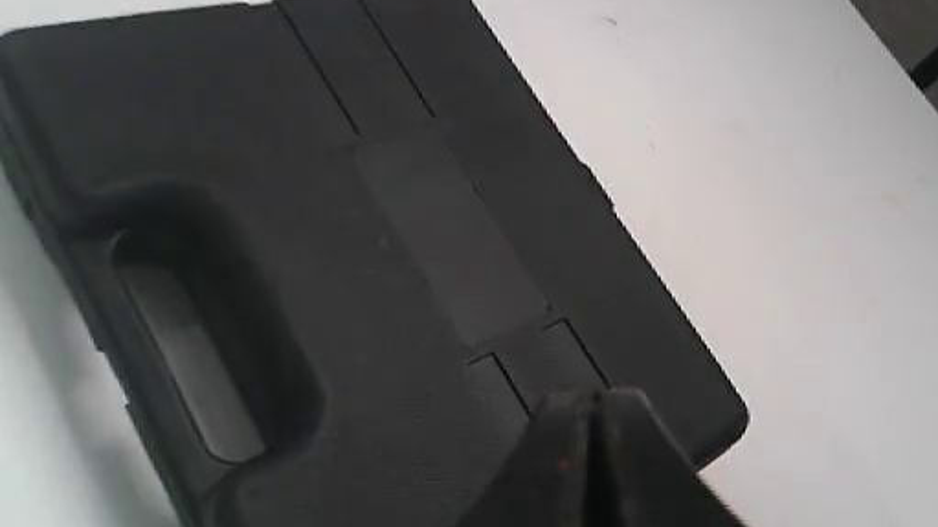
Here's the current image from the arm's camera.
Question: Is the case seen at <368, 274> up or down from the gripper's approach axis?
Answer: Down.

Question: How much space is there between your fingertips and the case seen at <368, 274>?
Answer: Approx. 24 cm.

